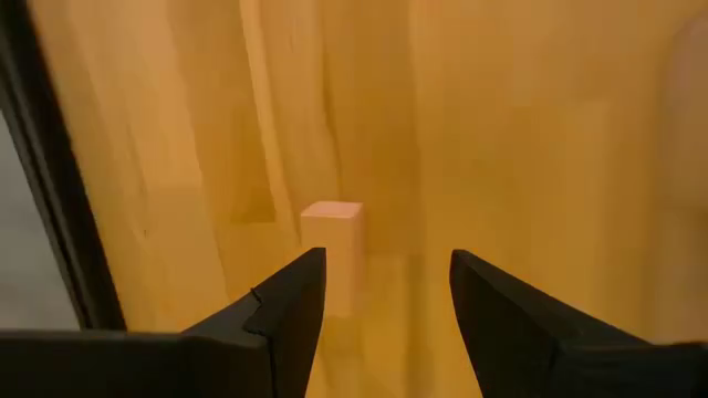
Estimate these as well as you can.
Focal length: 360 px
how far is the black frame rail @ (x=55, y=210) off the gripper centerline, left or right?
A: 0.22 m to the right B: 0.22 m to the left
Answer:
B
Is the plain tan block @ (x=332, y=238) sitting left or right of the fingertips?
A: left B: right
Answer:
A
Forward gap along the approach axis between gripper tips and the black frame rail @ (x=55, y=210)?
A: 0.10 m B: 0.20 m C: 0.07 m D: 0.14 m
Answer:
D
